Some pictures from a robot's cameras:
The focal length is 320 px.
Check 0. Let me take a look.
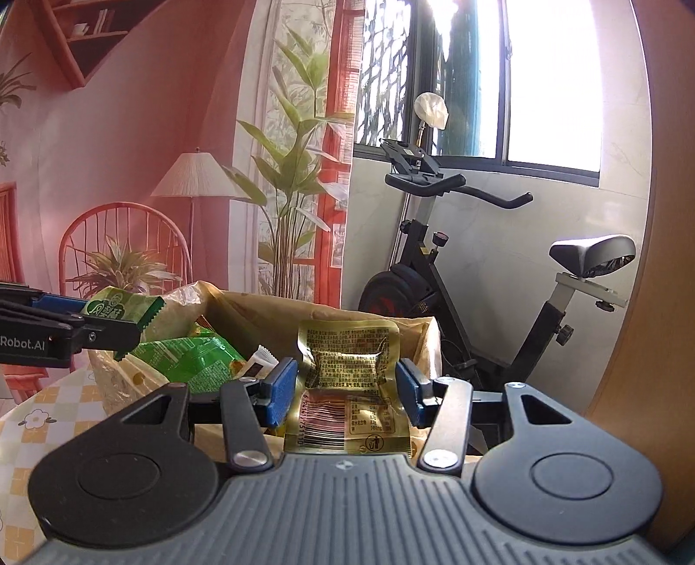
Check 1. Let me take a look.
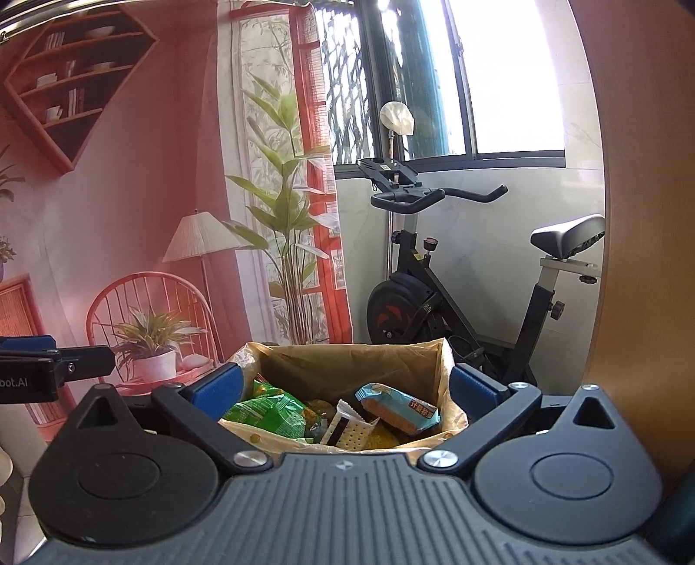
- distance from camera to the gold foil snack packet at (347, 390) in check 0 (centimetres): 13
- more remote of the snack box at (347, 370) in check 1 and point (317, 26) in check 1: point (317, 26) in check 1
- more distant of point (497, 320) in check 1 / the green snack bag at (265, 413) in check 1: point (497, 320) in check 1
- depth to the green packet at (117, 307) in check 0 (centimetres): 17
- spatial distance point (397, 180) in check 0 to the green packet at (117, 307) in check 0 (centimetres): 83
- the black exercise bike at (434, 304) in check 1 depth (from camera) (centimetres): 116
